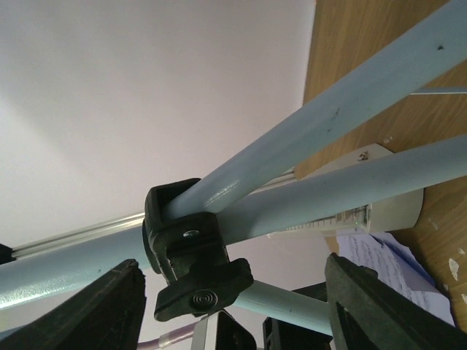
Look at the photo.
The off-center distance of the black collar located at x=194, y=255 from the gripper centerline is 16 millimetres to the left.
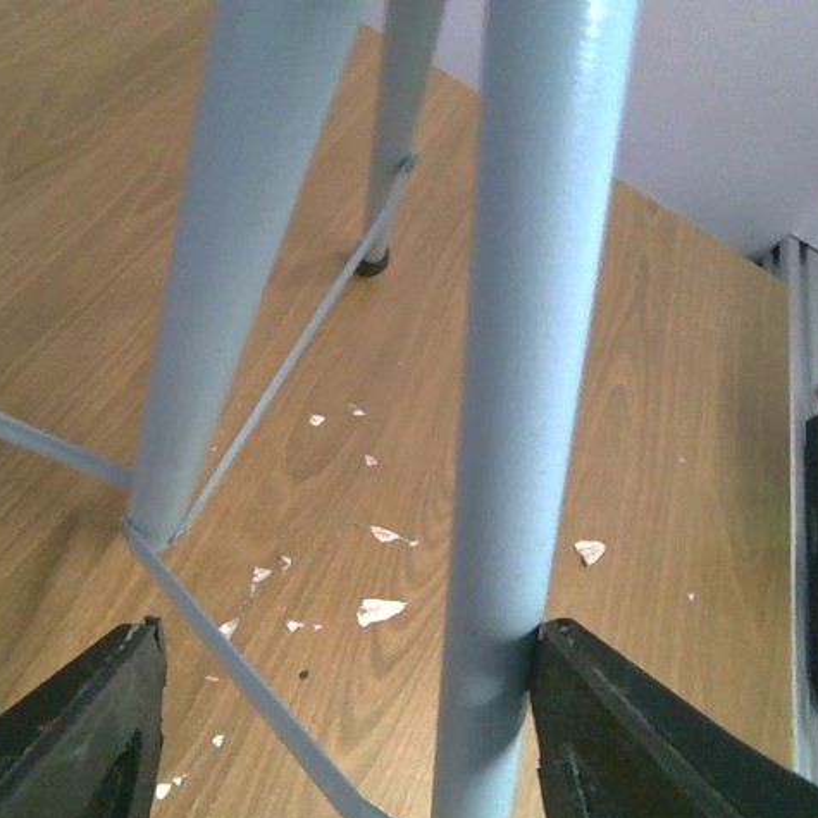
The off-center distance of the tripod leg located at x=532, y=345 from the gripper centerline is 20 millimetres to the right.
